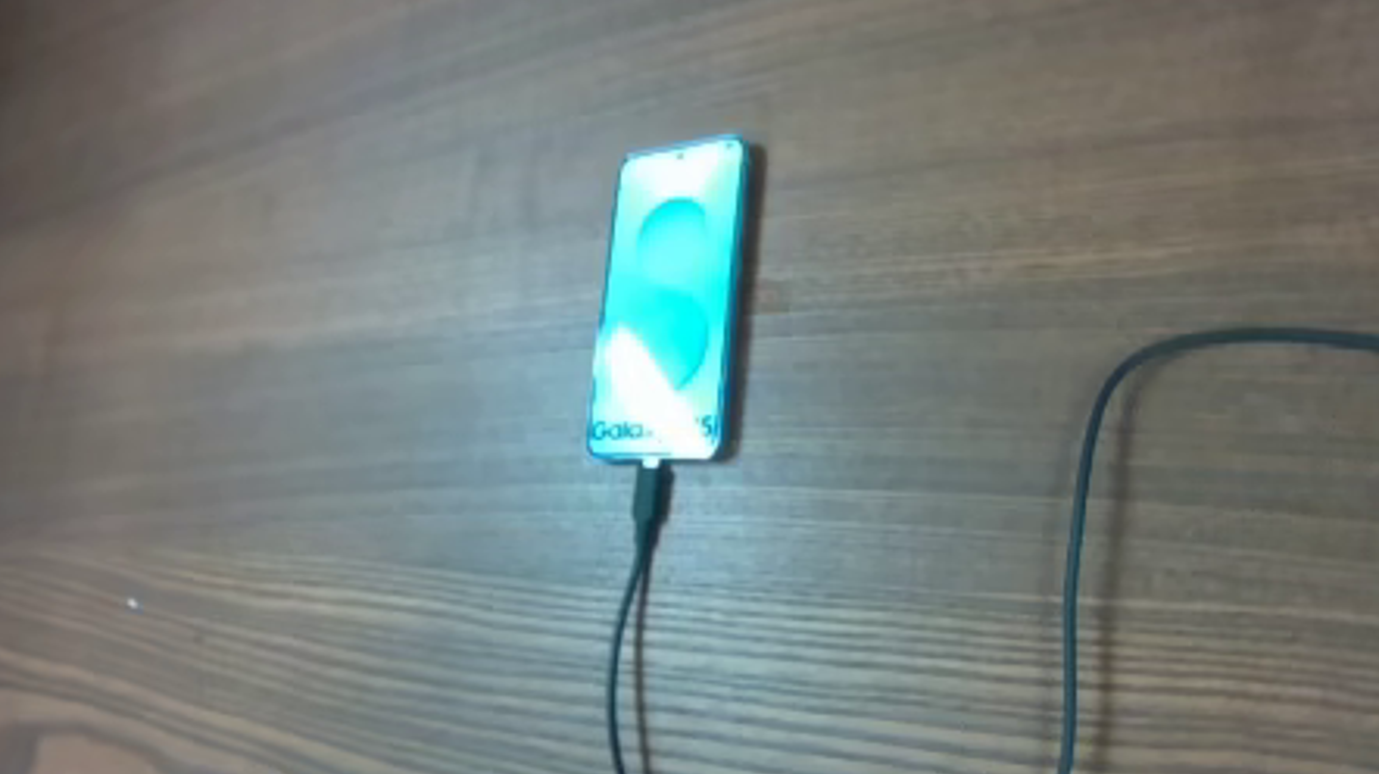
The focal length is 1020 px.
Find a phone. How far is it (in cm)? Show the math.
Location: (656, 419)
Edge pixels: (655, 455), (682, 144)
Apparent size = sqrt((682 - 655)^2 + (455 - 144)^2) = 312 px
Real size: about 14.4 cm
Distance = focal length * real size / apparent size = 1020 * 14.4 / 312 = 47.1 cm
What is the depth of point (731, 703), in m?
0.40
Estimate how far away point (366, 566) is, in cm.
50.7
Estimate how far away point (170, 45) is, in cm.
68.8
